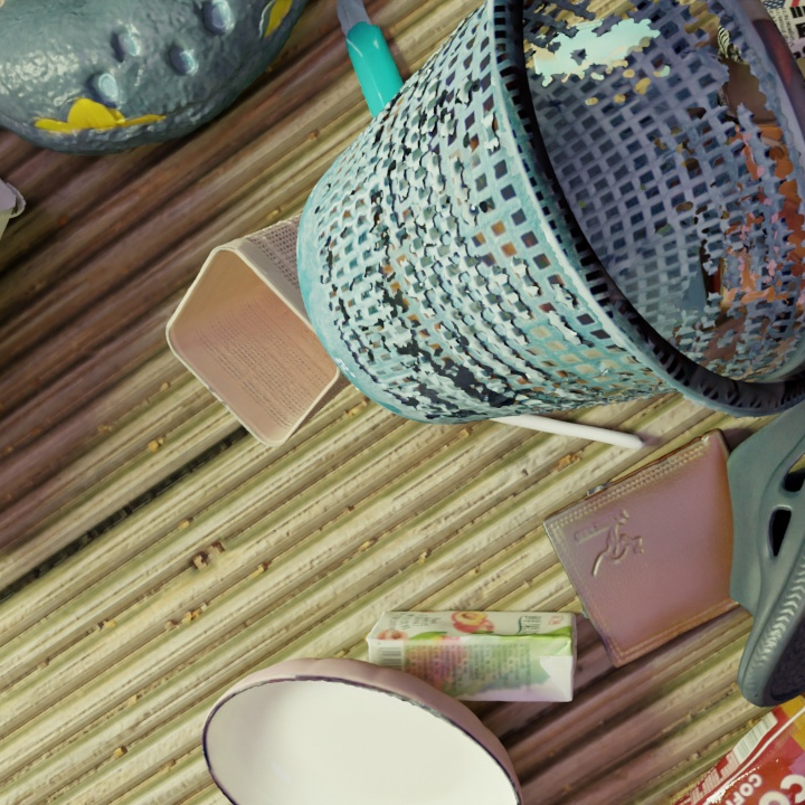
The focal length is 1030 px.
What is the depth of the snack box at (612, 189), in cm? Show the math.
Opposite edges: (666, 3), (666, 337)
Actual size ≈ 19.2 cm
Size in the image = 337 − 3 = 334 px
Depth = focal length × actual size ÷ size in the image = 1030 × 19.2 ÷ 334 = 59.2 cm
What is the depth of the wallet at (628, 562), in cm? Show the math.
Opposite edges: (551, 542), (728, 451)
Actual size ≈ 12.0 cm
Size in the image = √((728 − 551)² + (542 − 451)²) = 199 px
Depth = focal length × actual size ÷ size in the image = 1030 × 12.0 ÷ 199 = 62.1 cm
